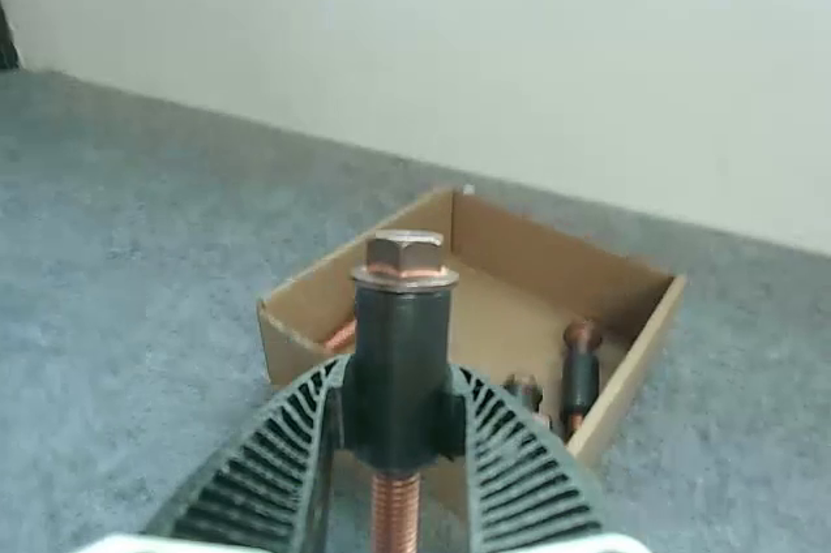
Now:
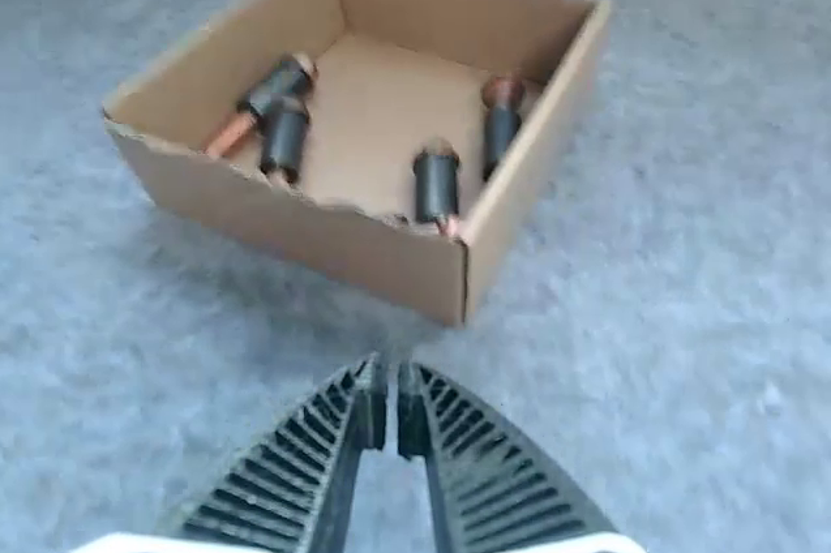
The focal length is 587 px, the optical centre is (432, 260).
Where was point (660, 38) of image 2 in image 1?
[724, 306]
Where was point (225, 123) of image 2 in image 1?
[342, 323]
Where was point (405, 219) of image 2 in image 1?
hidden
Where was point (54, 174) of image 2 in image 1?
[190, 336]
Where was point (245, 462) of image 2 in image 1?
on the gripper
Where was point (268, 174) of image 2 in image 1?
hidden
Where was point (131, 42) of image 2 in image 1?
[271, 231]
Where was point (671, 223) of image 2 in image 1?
[732, 490]
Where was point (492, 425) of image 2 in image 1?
on the gripper
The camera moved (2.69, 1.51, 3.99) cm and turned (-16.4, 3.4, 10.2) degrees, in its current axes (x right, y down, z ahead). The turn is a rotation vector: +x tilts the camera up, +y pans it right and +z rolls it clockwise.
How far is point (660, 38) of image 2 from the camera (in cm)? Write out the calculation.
In image 1: (724, 306)
Lens distortion: small
With the camera's turn undone = (724, 306) rotated by (16.4, -3.4, -10.2) degrees = (678, 88)
Shift in y = 88 - 38 = 50 px
Pixels from centre = 88 - 260 = -172 px
Depth = (focal length * move down - pixels from centre * move ahead) / shift = (587 * 1.51 - (-172) * 3.99) / 50 = (886.37 - (-686.28)) / 50 = 1572.65 / 50 = 31.5 cm
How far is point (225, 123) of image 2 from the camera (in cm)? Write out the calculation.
In image 1: (342, 323)
Lens distortion: small
With the camera's turn undone = (342, 323) rotated by (16.4, -3.4, -10.2) degrees = (303, 173)
Shift in x = 303 - 225 = 78 px
Pixels from centre = 303 - 432 = -129 px
Depth = (focal length * move right - pixels from centre * move ahead) / shift = (587 * 2.69 - (-129) * 3.99) / 78 = (1579.03 - (-514.71)) / 78 = 2093.74 / 78 = 26.8 cm
